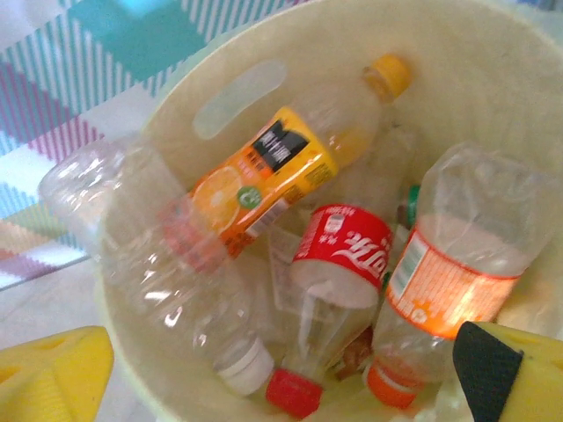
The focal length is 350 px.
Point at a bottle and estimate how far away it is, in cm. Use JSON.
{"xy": [487, 211], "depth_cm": 14.8}
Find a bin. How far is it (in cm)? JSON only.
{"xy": [487, 87], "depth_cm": 20.2}
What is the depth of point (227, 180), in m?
0.231
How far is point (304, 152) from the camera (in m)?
0.223
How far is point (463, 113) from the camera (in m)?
0.238
